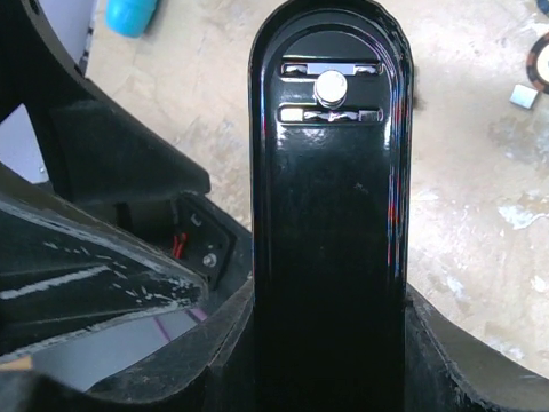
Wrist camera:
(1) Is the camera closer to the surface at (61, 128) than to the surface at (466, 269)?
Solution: Yes
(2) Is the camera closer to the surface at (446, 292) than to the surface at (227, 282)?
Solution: Yes
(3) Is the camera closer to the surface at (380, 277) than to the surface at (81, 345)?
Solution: Yes
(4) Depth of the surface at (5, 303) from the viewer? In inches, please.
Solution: 6.7 inches
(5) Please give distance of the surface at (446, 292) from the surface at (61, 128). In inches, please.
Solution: 10.7 inches
